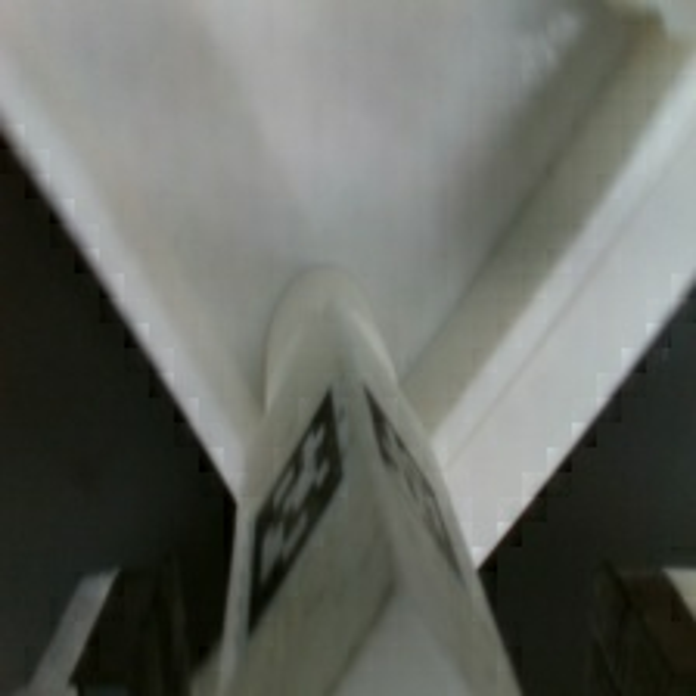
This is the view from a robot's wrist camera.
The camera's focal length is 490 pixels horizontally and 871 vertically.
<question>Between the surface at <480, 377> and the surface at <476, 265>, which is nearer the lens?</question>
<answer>The surface at <480, 377></answer>
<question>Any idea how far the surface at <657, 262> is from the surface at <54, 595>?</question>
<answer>17.6 cm</answer>
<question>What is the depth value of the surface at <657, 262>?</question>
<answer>12.7 cm</answer>
